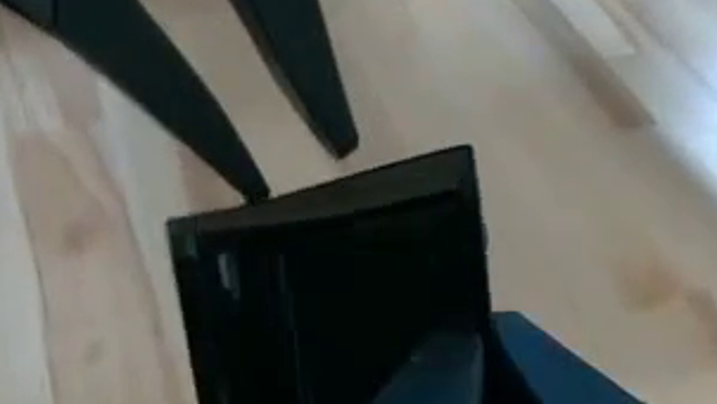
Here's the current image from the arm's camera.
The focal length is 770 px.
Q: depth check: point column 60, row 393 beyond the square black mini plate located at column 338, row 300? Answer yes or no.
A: yes
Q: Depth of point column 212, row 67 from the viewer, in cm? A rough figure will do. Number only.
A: 40
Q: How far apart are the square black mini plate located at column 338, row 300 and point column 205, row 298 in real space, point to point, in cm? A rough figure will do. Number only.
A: 2
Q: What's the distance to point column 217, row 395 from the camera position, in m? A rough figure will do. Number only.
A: 0.13
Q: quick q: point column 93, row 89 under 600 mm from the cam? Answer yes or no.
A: yes
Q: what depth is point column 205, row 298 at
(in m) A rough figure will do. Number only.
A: 0.13
